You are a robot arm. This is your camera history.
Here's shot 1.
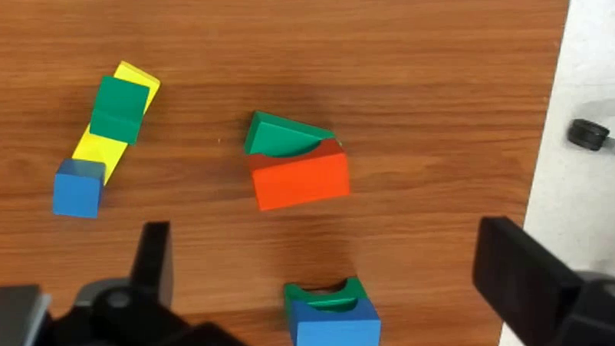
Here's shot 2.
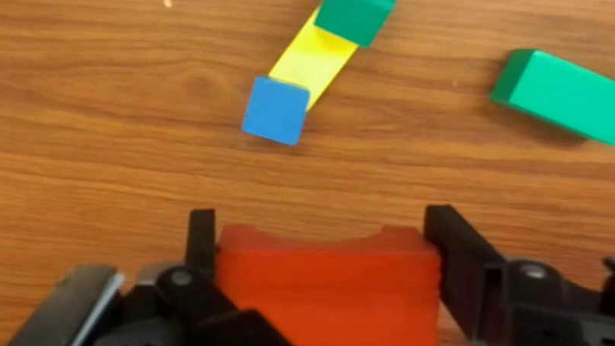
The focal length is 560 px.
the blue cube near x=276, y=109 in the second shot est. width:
2.9 centimetres
